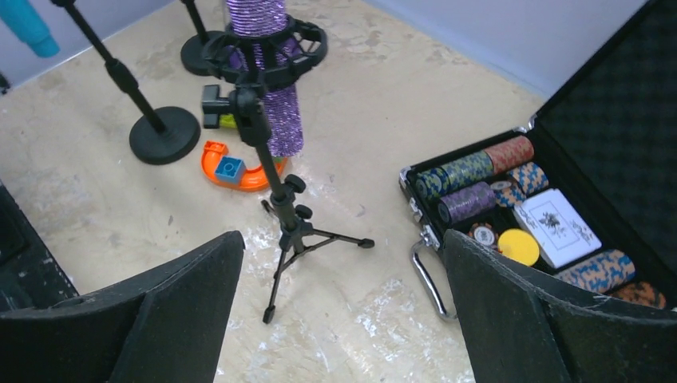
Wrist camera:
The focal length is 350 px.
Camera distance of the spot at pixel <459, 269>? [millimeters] Estimated at 116 millimeters.
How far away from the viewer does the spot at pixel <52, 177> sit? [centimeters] I'd say 53.1 centimeters.
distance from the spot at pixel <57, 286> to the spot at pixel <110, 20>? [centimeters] Roughly 56.4 centimeters.
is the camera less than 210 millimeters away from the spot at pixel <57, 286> no
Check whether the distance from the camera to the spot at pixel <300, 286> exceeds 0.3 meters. yes
